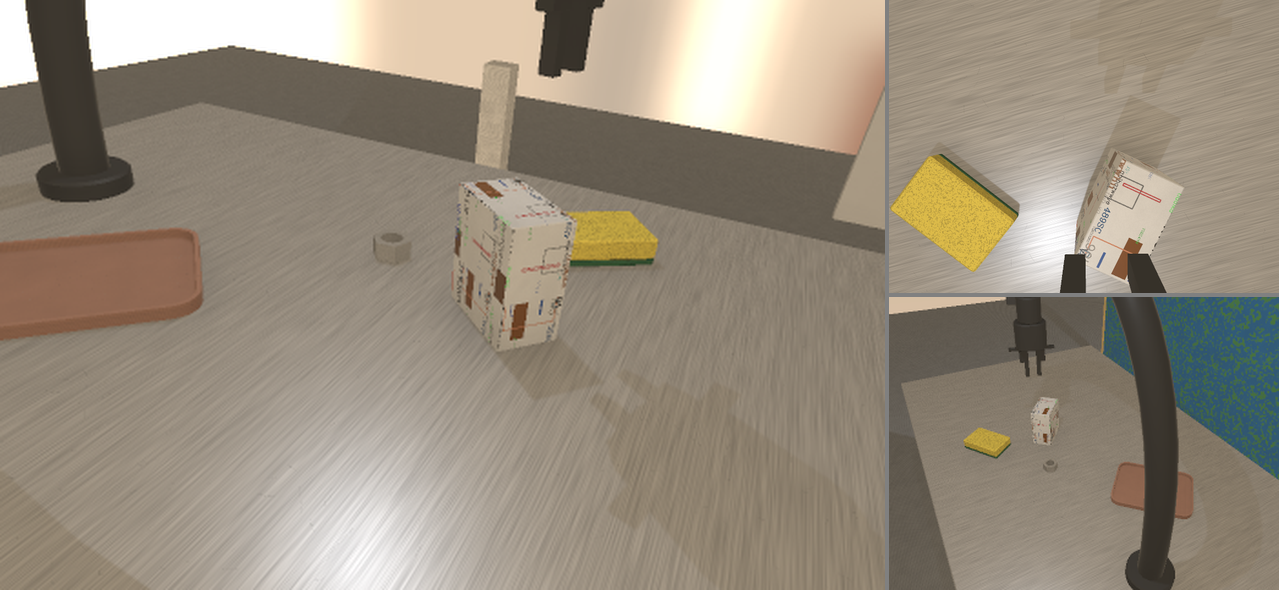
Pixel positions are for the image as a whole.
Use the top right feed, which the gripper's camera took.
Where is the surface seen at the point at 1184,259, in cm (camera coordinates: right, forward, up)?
(10.5, 34.8, -11.8)

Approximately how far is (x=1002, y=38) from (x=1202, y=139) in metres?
0.225

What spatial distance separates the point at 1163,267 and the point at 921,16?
35.6 centimetres

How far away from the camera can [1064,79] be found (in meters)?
0.333

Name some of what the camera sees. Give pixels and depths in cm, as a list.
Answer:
- box (1124,214): 24.2 cm
- sponge (954,211): 31.7 cm

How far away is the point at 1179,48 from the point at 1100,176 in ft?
0.490

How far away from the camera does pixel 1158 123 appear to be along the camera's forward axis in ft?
1.104

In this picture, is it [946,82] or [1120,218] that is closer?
[1120,218]

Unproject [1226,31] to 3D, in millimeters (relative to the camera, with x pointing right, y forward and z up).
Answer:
(140, 329, 114)

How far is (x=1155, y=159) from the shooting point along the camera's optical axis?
0.339 metres

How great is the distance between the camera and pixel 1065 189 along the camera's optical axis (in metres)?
0.342

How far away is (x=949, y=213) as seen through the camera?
1.039ft

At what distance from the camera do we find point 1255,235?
346 millimetres

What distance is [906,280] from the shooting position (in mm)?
350

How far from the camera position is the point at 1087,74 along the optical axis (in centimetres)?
33.3

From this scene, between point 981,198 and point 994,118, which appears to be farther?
point 994,118

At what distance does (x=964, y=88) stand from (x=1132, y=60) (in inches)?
6.78
